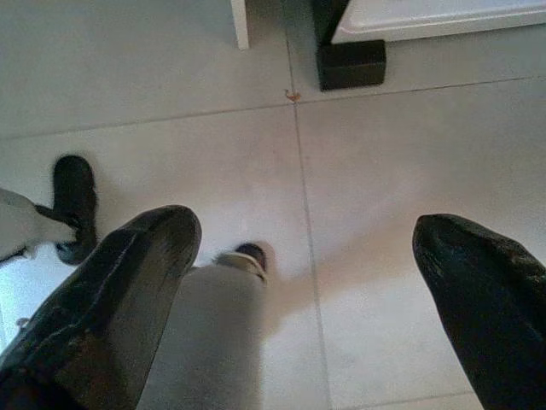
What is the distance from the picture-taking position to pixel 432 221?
0.094 meters

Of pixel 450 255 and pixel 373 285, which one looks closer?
pixel 450 255

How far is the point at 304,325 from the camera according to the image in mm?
608

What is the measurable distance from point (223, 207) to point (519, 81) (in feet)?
1.856

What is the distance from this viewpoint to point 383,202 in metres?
0.607

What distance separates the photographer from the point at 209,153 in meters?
0.599

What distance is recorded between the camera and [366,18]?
1.581 ft

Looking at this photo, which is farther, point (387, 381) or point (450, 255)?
point (387, 381)

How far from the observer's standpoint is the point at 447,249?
0.278 feet

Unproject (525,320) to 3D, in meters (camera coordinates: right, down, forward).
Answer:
(0.045, 0.021, 0.061)

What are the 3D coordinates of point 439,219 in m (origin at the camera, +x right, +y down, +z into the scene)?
(0.044, 0.005, 0.091)

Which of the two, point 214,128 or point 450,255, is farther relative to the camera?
point 214,128

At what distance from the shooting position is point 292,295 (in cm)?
60.4

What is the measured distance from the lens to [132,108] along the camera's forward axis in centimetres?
59.4

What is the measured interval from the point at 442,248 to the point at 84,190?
60.0cm

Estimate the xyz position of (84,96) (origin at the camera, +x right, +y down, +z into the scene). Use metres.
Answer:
(-0.323, -0.179, 0.593)

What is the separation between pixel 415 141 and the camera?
23.57 inches

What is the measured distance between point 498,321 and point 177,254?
7.3 centimetres

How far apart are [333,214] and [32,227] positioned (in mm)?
445

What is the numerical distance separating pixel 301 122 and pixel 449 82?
0.270m

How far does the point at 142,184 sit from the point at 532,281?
1.978ft
